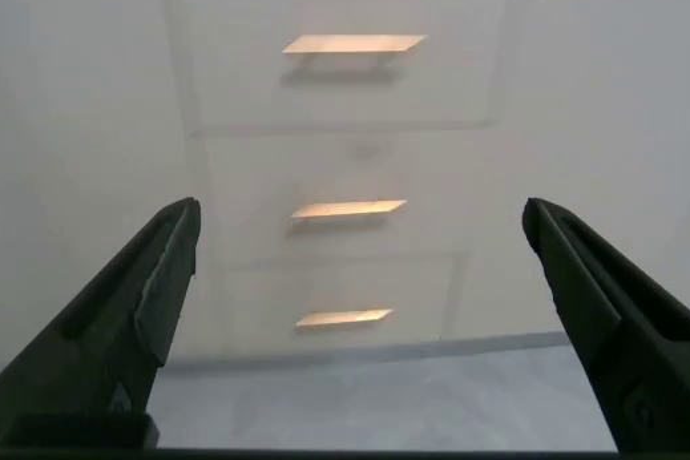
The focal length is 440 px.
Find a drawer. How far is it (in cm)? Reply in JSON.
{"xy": [265, 88], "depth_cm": 51.5}
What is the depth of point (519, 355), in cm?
88.5
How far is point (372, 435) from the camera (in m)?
0.749
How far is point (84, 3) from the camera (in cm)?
44.7
